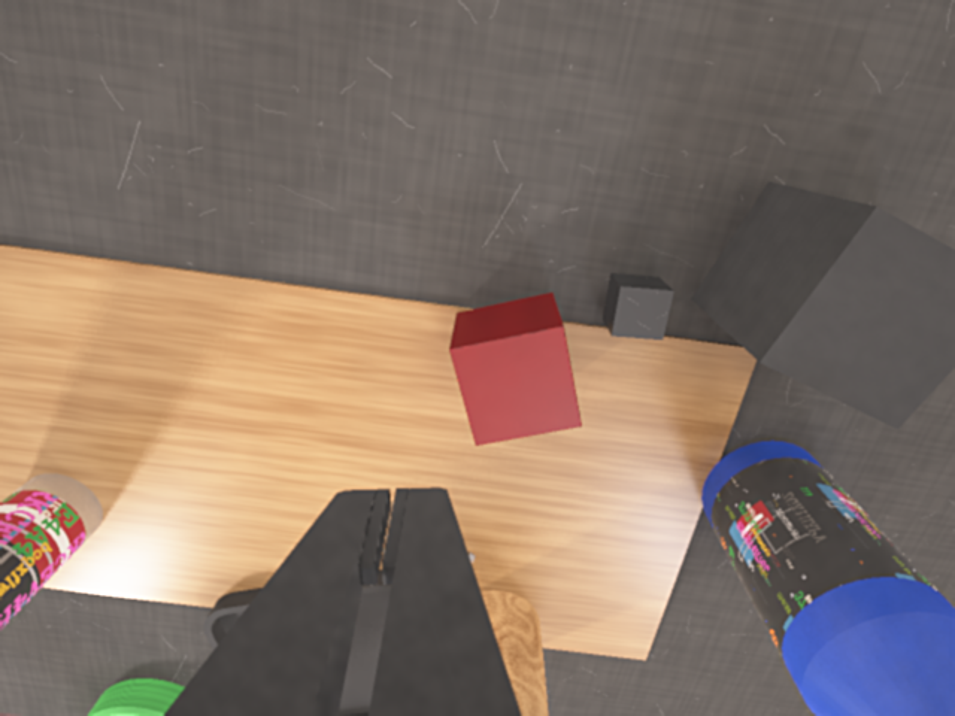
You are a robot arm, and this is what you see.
Operator: my fingertips and the bottle at [831, 588], less than 10 cm apart? (Y/N)
Robot: N
Operator: my fingertips and point [79, 223], less than 10 cm apart? (Y/N)
Robot: N
Operator: my fingertips and the cube at [514, 370], less than 30 cm apart? (Y/N)
Robot: Y
Operator: my fingertips and the block at [637, 306], less than 40 cm apart? (Y/N)
Robot: Y
Operator: my fingertips and point [152, 430], less than 60 cm apart? (Y/N)
Robot: Y
Operator: my fingertips and point [381, 472], less than 10 cm apart? (Y/N)
Robot: N
